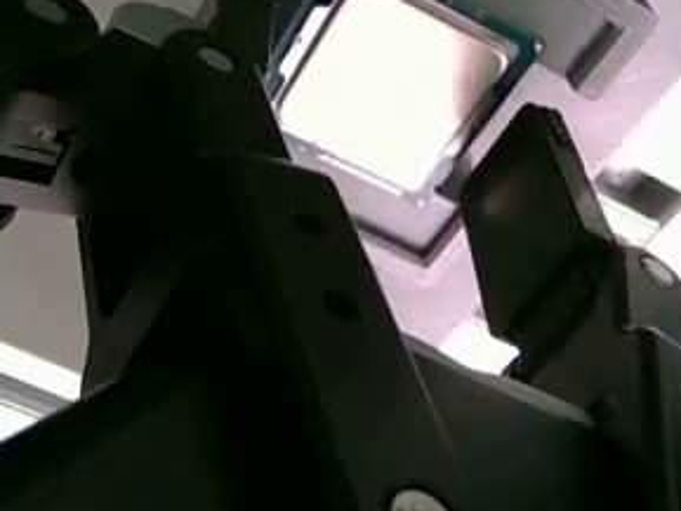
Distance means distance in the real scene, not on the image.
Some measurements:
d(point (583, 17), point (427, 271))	5.6 centimetres.
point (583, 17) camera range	14.5 centimetres.
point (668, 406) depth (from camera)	9.2 centimetres.
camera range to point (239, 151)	9.4 centimetres.
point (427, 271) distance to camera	17.6 centimetres.
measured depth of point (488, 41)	14.4 centimetres.
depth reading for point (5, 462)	6.5 centimetres.
